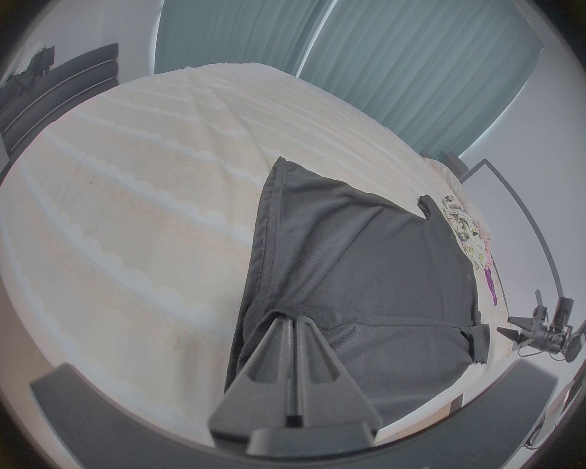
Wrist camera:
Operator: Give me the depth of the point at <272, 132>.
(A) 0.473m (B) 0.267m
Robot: (B) 0.267m
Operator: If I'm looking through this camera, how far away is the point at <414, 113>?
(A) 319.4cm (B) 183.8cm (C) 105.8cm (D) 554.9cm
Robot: (C) 105.8cm
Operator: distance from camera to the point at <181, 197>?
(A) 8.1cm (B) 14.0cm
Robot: (B) 14.0cm
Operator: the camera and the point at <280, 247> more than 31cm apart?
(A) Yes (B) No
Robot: (B) No
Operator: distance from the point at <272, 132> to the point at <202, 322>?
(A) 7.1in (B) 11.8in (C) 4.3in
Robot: (B) 11.8in
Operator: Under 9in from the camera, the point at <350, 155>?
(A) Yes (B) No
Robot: (B) No
